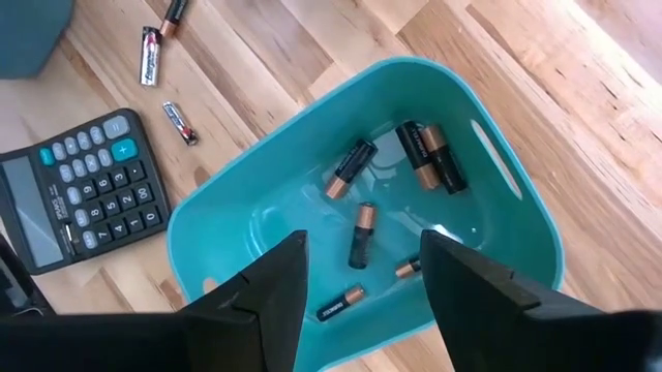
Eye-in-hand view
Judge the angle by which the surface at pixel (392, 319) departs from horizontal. 80°
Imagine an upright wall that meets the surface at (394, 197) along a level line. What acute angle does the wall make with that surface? 88°
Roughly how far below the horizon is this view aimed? 72°
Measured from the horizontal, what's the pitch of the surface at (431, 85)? 76°
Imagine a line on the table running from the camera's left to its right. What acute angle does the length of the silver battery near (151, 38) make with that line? 81°
